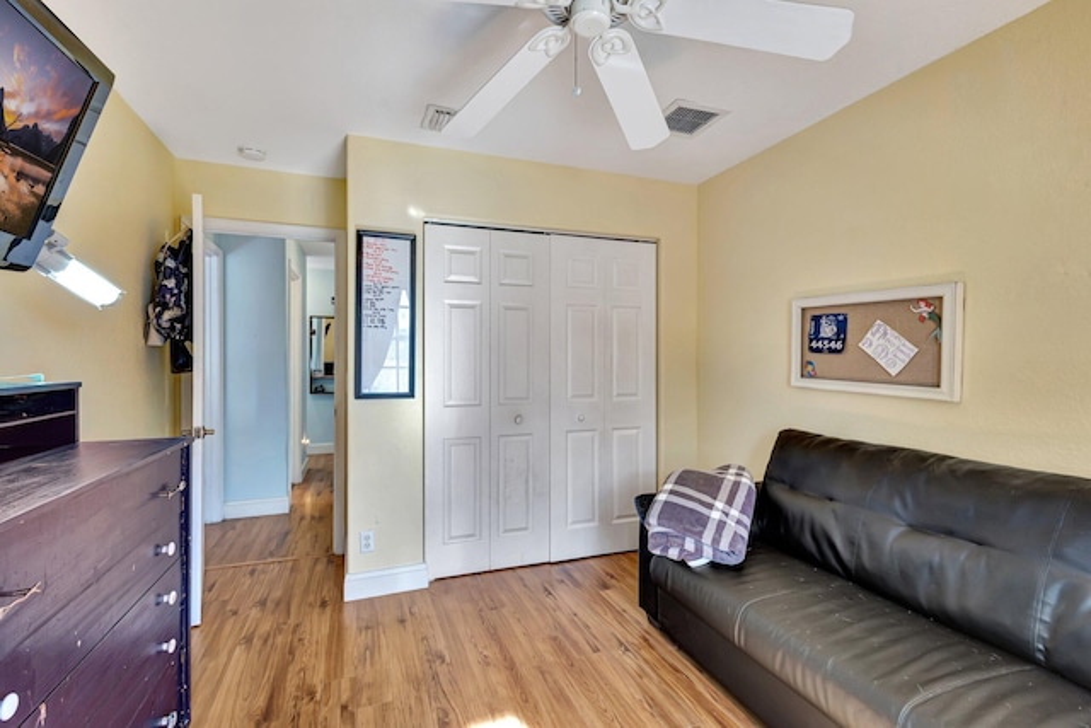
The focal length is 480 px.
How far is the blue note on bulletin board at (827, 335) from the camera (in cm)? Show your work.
Opposite edges: (827, 312), (827, 354)
True size ≈ 20.6 cm
Apparent size = 354 − 312 = 42 px
Depth = focal length × true size ÷ apparent size = 480 × 20.6 ÷ 42 = 235.4 cm
